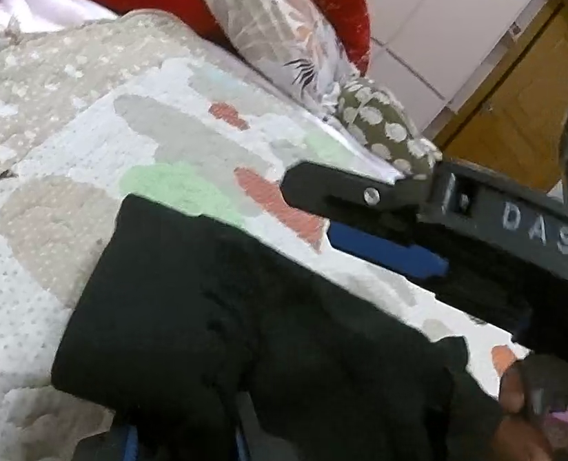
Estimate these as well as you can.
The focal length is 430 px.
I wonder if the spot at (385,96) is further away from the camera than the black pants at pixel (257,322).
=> Yep
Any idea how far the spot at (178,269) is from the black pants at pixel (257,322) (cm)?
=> 3.9 cm
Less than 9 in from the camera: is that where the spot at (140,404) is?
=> Yep
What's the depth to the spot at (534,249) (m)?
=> 0.096 m
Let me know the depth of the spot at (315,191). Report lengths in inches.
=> 6.0 in
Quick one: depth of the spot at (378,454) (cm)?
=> 17.7 cm
